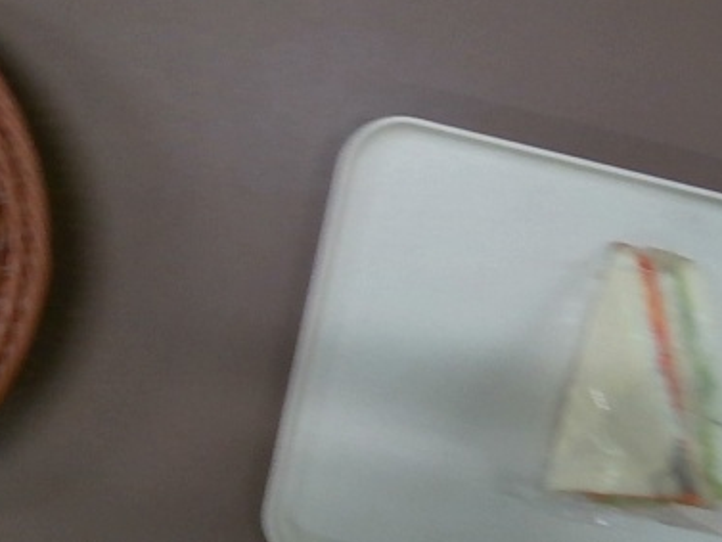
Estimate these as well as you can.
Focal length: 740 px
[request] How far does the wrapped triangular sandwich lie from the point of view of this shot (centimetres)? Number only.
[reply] 40.7
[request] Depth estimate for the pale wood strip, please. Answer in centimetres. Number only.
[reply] no pale wood strip in this image
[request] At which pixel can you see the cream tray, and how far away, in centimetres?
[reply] [422, 349], 41.5 centimeters
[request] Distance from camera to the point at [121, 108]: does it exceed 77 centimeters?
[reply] no
